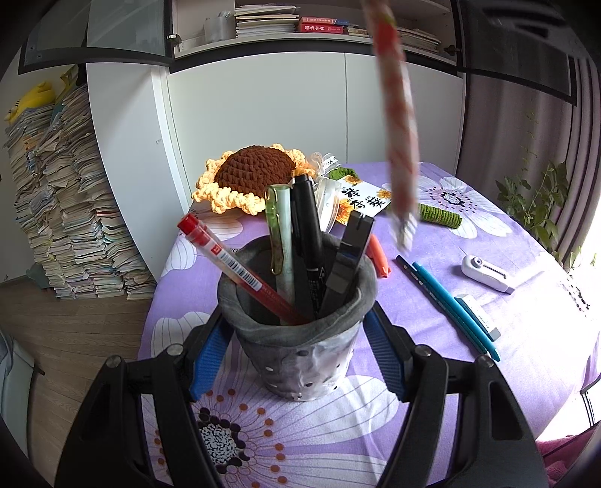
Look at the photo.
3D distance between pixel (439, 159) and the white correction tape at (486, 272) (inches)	30.3
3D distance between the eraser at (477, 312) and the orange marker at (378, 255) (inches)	4.9
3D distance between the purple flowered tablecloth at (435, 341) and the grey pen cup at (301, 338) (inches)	5.9
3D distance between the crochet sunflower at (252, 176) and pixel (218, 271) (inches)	5.6
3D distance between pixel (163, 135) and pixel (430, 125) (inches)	34.8
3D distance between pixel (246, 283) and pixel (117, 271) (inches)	41.4
